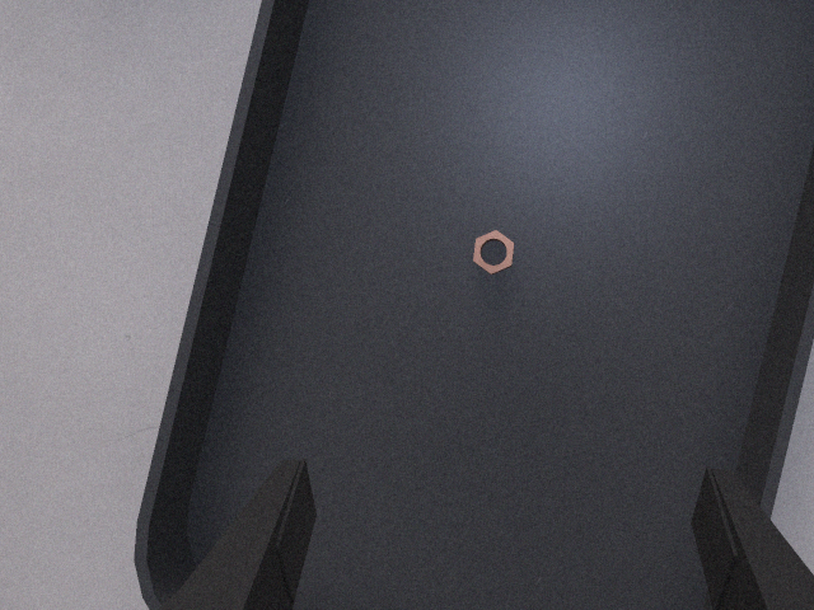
Quick one: lateral offset from the jaws to the nut? Answer in cm.
left: 0.5
Straight-line distance, gripper fingertips to the tray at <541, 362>? Answer in cm. Number only.
11.8
Report fingertip-to-surface at <206, 488> range. Answer in cm. Number only.
16.0
sideways offset the surface at <108, 271> vs gripper
Answer in cm.
left: 13.9
distance left right from fingers to the surface at <711, 107>? Answer in cm.
right: 7.0
How far away from the viewer does the nut sit? Answer in cm. Number only.
23.3
